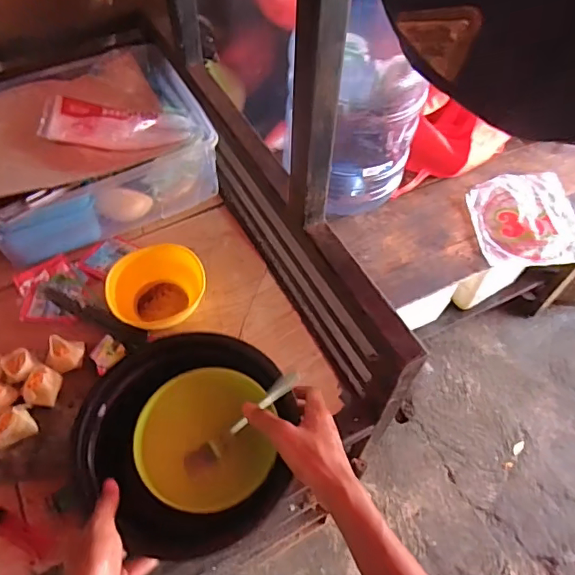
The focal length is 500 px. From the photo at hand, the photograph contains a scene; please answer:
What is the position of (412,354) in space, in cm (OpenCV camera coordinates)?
(12.3, 6.6, 49.6)

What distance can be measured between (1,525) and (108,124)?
55.7 centimetres

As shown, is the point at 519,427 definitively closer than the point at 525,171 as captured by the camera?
No

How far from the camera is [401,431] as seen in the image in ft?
5.031

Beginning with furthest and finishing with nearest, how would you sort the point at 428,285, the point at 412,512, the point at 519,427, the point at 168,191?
the point at 519,427, the point at 412,512, the point at 428,285, the point at 168,191

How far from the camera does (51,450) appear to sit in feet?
1.920

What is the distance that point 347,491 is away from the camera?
43.3cm

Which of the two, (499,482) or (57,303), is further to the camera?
(499,482)

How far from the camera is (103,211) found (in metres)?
0.759

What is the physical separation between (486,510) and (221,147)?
125.5 cm

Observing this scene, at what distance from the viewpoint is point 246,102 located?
105.8 centimetres

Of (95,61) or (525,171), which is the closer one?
(95,61)

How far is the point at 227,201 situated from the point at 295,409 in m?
0.410

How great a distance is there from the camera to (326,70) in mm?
433

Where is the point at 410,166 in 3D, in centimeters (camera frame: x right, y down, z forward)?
(29.6, -29.1, 121.5)

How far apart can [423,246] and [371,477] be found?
72.7 centimetres

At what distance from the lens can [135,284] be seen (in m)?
0.708

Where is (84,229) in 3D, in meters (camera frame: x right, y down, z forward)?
(-0.311, -0.089, 0.771)

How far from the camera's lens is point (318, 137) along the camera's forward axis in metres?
0.482

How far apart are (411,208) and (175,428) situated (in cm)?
78.8

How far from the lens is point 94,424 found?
538 mm

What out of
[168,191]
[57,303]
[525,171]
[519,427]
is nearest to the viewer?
[57,303]

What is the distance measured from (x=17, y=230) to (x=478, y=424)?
1.381 m
